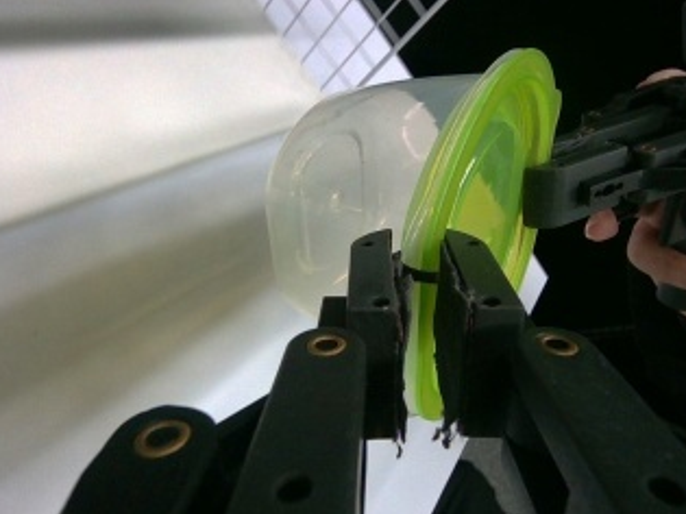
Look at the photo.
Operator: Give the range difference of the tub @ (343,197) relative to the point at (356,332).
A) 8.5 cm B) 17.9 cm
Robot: A) 8.5 cm
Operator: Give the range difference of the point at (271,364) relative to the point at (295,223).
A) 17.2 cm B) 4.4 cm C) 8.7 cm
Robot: C) 8.7 cm
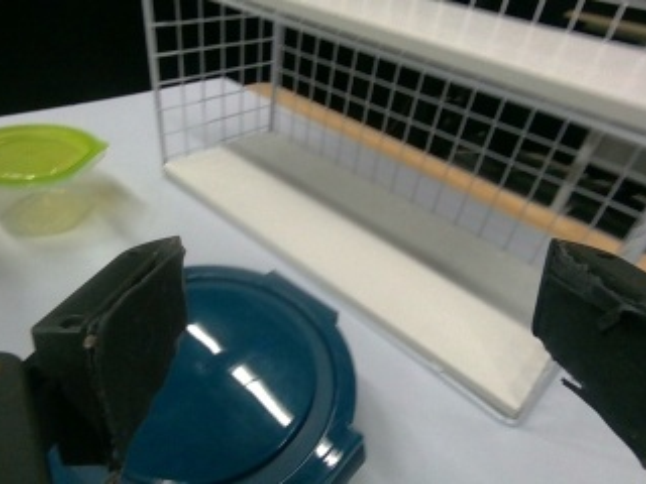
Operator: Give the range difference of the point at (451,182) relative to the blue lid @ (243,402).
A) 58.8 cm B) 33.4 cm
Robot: B) 33.4 cm
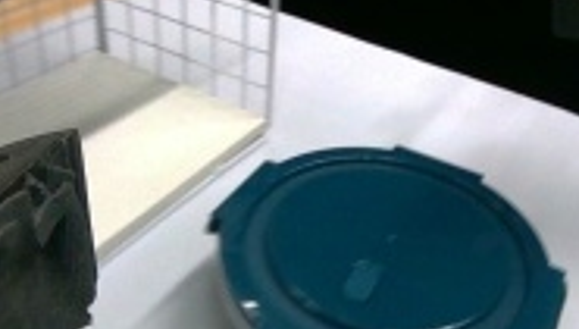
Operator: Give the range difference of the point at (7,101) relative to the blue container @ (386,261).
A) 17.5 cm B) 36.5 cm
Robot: A) 17.5 cm
